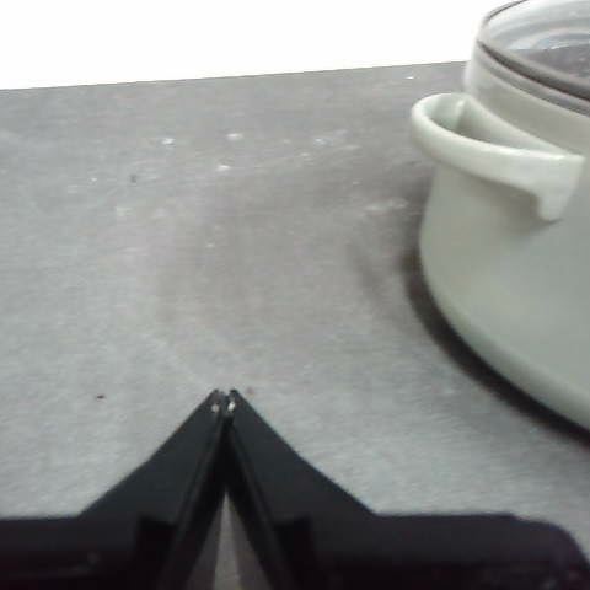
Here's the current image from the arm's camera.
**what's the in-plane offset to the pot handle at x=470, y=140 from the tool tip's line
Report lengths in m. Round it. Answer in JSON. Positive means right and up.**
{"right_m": 0.09, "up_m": 0.05}

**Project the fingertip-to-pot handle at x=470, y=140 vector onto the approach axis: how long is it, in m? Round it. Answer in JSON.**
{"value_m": 0.09}

